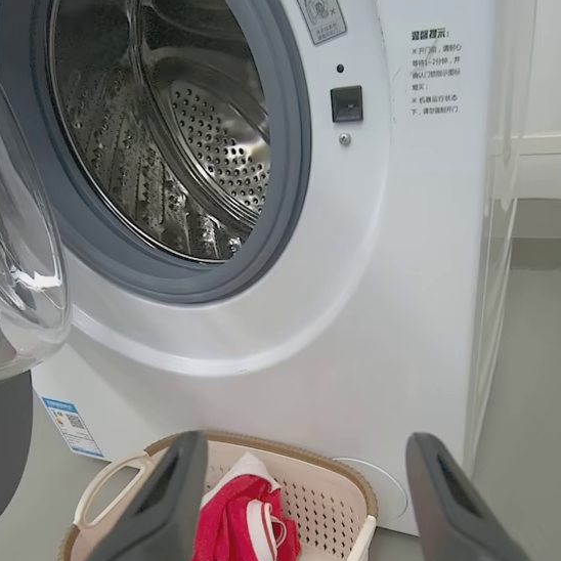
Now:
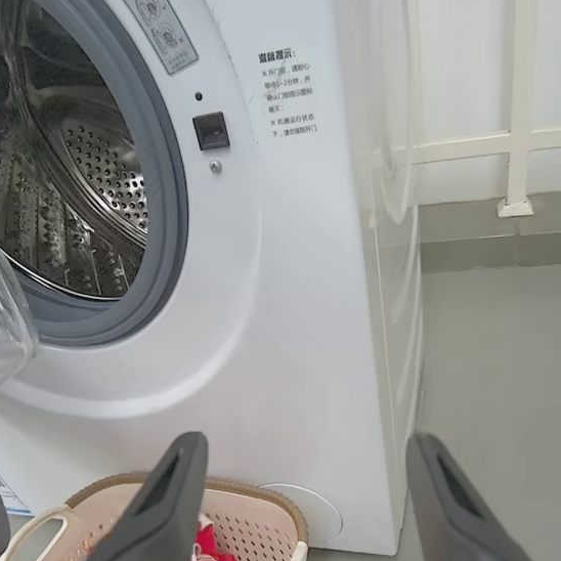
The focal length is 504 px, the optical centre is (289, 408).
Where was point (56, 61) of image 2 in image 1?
[176, 23]
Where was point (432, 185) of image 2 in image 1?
[526, 179]
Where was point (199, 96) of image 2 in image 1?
[340, 68]
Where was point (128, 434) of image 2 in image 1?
[211, 393]
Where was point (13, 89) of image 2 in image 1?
[130, 47]
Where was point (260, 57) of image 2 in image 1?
[413, 35]
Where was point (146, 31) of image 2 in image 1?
[299, 0]
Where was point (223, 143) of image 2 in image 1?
[356, 117]
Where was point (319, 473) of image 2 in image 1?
[393, 453]
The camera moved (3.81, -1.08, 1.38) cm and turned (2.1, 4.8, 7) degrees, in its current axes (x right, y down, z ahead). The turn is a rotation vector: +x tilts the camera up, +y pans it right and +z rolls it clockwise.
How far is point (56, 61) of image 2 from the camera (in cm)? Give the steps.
Match in image 1: (176, 23)
Lens distortion: too large to triangulate
Depth ≈ 68.8 cm
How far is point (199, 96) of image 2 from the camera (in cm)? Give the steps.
Match in image 1: (340, 68)
Lens distortion: small
Without the rotation = (340, 68) rotated by (-2.1, -4.8, -7) degrees = (257, 94)
Shift in x = 257 - 199 = 58 px
Pixels from centre = 257 - 289 = -32 px
Depth = (focal length * move right - pixels from centre * move ahead) / shift = (504 * 3.81 - (-32) * 1.38) / 58 = (1920.24 - (-44.16)) / 58 = 1964.4 / 58 = 33.9 cm
